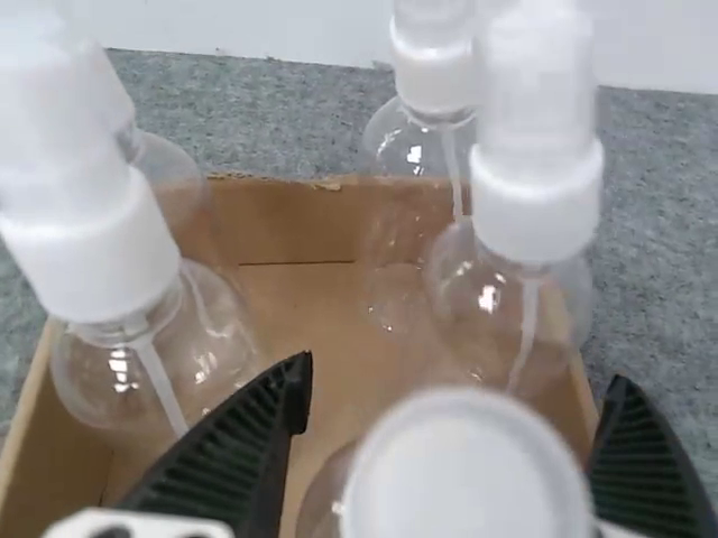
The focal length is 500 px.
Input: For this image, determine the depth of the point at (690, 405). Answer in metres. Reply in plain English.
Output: The point at (690, 405) has a depth from the camera of 0.208 metres.
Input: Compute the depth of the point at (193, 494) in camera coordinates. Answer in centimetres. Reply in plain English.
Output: The depth of the point at (193, 494) is 8.3 centimetres.
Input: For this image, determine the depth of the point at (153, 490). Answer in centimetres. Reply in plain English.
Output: In camera coordinates, the point at (153, 490) has a depth of 8.2 centimetres.
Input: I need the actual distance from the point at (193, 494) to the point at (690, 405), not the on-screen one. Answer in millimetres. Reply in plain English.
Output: Measured point to point, the point at (193, 494) and the point at (690, 405) are 204 millimetres apart.
